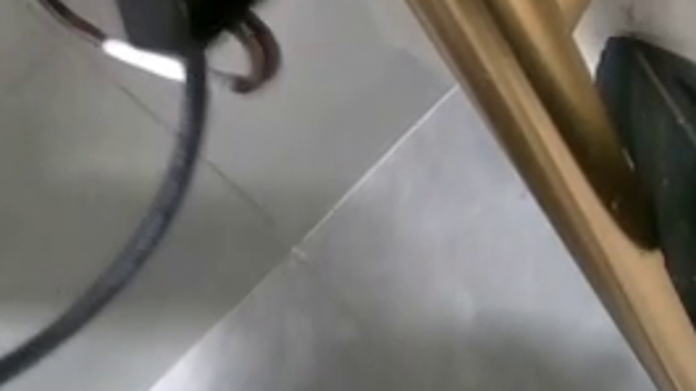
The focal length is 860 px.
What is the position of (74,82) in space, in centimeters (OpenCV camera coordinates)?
(-22.0, -9.0, 66.2)

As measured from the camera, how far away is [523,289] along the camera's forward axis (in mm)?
787

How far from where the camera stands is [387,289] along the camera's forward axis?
85.8 centimetres

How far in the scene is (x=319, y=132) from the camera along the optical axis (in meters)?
0.819

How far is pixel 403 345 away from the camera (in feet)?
2.736

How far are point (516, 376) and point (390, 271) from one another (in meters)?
0.156

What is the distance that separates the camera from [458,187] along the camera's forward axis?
0.849 metres

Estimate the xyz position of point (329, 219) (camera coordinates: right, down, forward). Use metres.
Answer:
(-0.022, 0.023, 0.914)

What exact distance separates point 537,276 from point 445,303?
0.288 ft

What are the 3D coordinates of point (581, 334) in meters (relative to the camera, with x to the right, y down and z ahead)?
(0.184, 0.109, 0.750)

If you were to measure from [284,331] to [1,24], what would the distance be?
0.441 metres

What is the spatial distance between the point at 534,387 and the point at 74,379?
1.545 feet

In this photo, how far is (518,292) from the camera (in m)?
0.787

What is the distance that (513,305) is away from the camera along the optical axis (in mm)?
787

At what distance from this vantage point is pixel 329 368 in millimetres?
869

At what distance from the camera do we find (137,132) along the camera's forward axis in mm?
731
